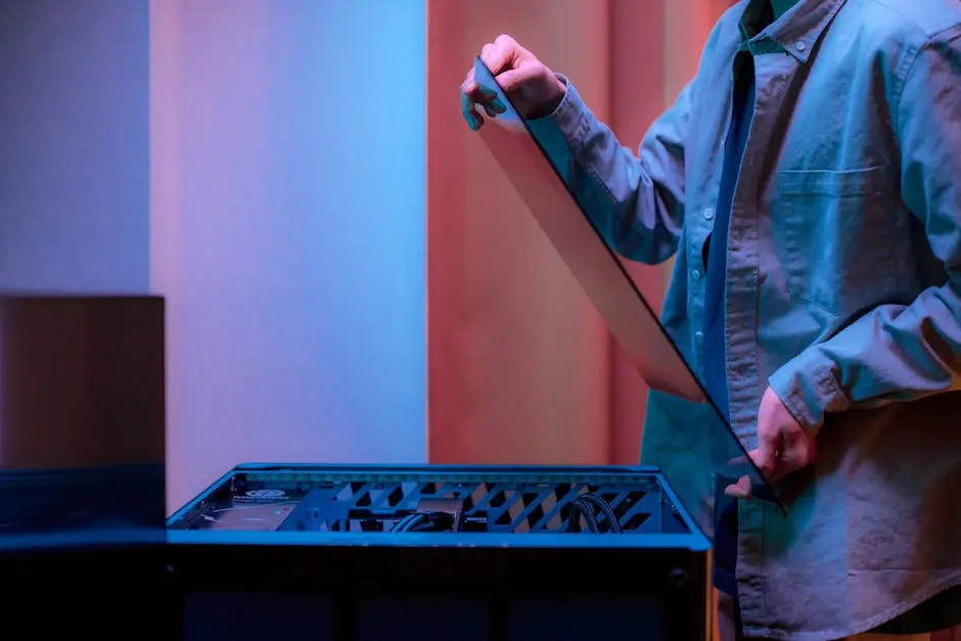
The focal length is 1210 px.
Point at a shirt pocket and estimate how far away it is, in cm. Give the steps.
Position in the image: (837, 235)
Edge pixels: (829, 171), (847, 314)
Apparent size = √((847 − 829)² + (314 − 171)²) = 144 px
True size ≈ 13.7 cm
Depth = focal length × true size / apparent size = 1210 × 13.7 / 144 = 115.1 cm
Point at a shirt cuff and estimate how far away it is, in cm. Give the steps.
Position in the image: (809, 388)
Edge pixels: (795, 357), (823, 422)
Apparent size = √((823 − 795)² + (422 − 357)²) = 71 px
True size ≈ 6.6 cm
Depth = focal length × true size / apparent size = 1210 × 6.6 / 71 = 112.5 cm
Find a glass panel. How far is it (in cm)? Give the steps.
Position in the image: (626, 312)
Edge pixels: (478, 58), (781, 508)
Apparent size = √((781 − 478)² + (508 − 58)²) = 543 px
True size ≈ 50.1 cm
Depth = focal length × true size / apparent size = 1210 × 50.1 / 543 = 111.6 cm
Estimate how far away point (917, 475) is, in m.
1.137
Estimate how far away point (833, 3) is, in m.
1.184
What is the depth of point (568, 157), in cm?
135.4
